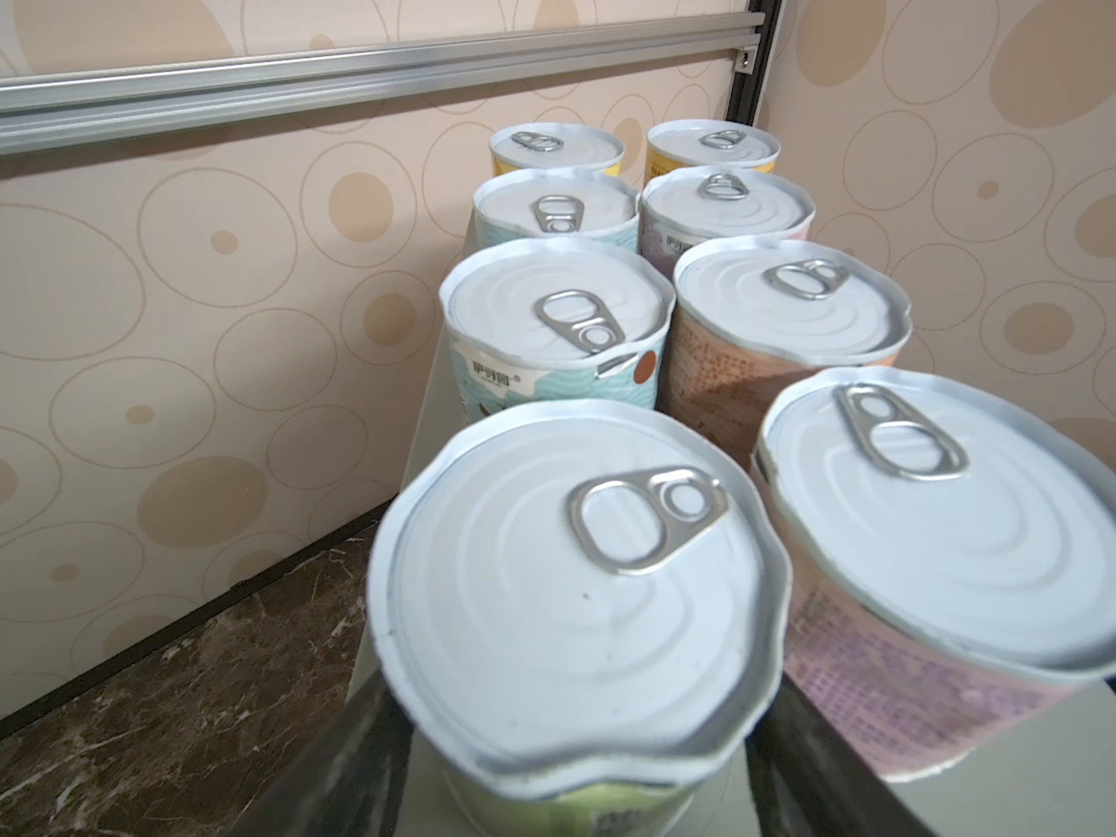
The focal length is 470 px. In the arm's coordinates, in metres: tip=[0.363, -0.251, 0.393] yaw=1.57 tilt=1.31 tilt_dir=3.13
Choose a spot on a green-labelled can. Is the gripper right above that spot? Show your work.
Green-labelled can: pixel (581, 602)
Spot straight below the gripper: (573, 689)
Error right in the picture ≈ 0.001 m
Error up in the picture ≈ 0.003 m
Picture right, in the arm's axes = (cos(yaw), sin(yaw)) = (cos(1.57), sin(1.57)) = (0.001, 1.000)
Picture up, in the arm's axes = (-sin(yaw), cos(yaw)) = (-1.000, 0.001)
Move = error right × picture right + error up × picture up = 0.001 × (0.001, 1.000) + 0.003 × (-1.000, 0.001) = (-0.003, 0.001) m
New position = tip + move = (0.363, -0.251) + (-0.003, 0.001) = (0.360, -0.250) m
Length of the move = √((-0.003)² + 0.001²) = 0.003 m
Lined up (within 0.02 m)? 0.003 < 0.02, so yes
